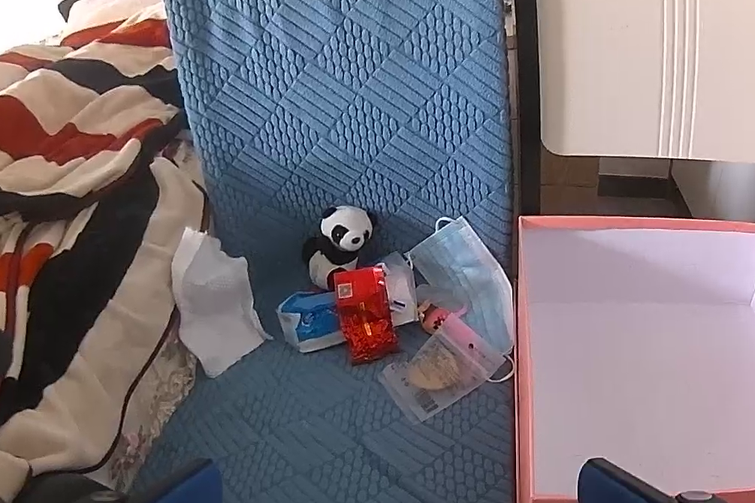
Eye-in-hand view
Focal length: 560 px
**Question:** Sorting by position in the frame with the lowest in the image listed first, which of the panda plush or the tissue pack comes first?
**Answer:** the tissue pack

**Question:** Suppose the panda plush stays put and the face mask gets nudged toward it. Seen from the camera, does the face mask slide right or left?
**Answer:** left

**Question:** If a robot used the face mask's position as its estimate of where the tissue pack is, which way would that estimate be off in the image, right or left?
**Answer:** right

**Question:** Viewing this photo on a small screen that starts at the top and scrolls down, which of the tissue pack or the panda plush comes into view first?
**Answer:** the panda plush

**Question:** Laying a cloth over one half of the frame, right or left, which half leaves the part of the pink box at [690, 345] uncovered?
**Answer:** left

